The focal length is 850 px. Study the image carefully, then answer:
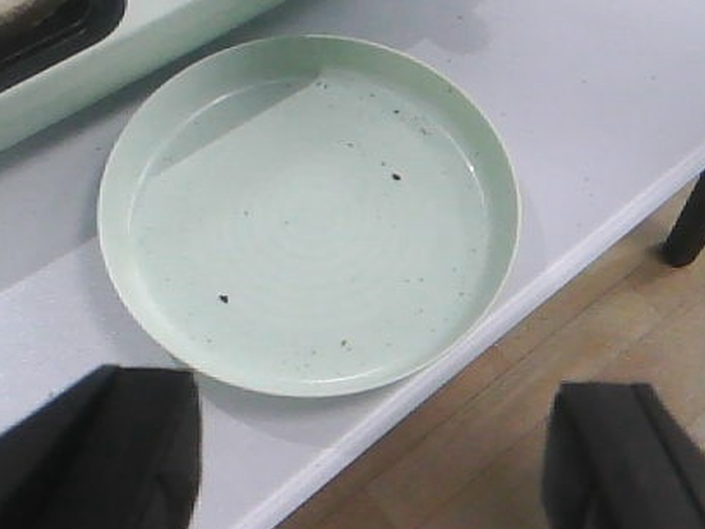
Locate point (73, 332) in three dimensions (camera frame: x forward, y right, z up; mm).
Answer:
(365, -118, -29)

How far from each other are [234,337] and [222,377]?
0.084 feet

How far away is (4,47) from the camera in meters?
0.357

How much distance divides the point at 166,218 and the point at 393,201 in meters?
0.103

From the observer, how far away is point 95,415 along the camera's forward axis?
0.102 meters

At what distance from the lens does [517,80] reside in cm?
43.6

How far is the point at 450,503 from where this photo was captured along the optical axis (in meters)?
1.093

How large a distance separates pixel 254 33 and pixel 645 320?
925 millimetres

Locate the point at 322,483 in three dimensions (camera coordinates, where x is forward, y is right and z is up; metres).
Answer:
(0.344, -0.012, -0.088)

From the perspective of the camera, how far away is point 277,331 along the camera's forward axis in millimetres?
363

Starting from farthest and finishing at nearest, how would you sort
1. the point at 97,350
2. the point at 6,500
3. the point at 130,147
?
the point at 130,147, the point at 97,350, the point at 6,500

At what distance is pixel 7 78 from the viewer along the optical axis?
1.147ft

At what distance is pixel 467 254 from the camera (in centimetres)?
38.1

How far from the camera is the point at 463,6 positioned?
0.459 m

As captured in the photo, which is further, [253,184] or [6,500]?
[253,184]

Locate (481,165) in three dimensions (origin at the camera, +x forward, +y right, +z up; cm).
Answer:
(40.0, 6.1, 4.7)

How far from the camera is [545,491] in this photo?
0.114m

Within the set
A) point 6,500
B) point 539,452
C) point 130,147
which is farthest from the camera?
point 539,452

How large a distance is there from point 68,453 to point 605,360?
1.161 m

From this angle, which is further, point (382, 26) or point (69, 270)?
point (382, 26)

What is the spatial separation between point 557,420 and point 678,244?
117.1 centimetres

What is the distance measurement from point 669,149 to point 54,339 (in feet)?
0.992

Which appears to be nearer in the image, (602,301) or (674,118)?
(674,118)
